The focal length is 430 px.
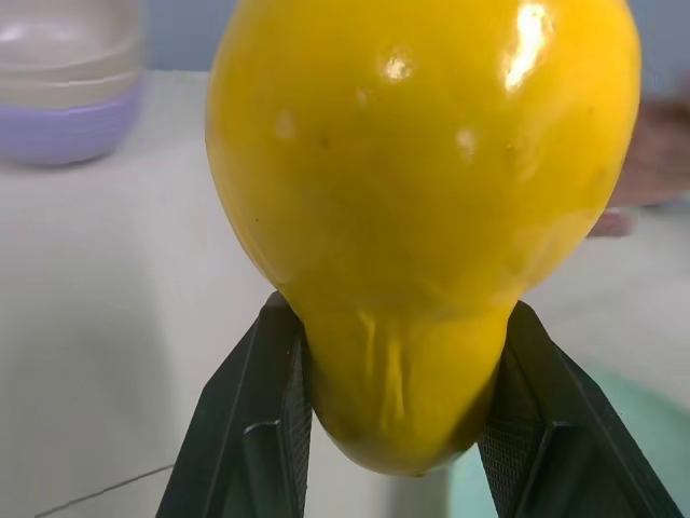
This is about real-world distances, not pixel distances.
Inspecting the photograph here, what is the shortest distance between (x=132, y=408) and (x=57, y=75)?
21.1 centimetres

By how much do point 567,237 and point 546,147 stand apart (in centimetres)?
1.5

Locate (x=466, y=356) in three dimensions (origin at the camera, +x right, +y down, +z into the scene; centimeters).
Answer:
(1.8, 1.5, 6.4)

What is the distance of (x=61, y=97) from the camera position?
269 mm

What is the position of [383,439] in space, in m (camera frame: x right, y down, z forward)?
(0.006, 0.029, 0.068)

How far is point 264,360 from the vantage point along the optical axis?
64 mm

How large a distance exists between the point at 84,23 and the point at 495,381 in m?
0.389

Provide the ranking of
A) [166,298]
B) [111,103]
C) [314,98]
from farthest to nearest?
[111,103], [166,298], [314,98]

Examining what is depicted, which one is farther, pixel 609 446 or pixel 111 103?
pixel 111 103

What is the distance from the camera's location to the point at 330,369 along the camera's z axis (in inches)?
2.70

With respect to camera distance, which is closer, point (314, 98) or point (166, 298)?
point (314, 98)

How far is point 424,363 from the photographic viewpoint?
0.207 ft

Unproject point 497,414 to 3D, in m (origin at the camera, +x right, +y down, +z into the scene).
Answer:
(0.025, 0.026, 0.071)

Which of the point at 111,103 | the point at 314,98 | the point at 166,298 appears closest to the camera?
the point at 314,98

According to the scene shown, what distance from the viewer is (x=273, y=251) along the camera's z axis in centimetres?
6.3

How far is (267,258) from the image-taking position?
0.065 metres

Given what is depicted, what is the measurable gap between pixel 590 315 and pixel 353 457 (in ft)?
1.056

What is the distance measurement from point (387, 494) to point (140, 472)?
0.348 ft

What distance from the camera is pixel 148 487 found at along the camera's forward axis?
17.6 cm

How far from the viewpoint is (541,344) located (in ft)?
0.222

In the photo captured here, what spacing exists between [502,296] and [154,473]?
0.180 metres

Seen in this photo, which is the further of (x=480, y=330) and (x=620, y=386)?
(x=620, y=386)

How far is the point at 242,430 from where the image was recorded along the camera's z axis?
59 mm
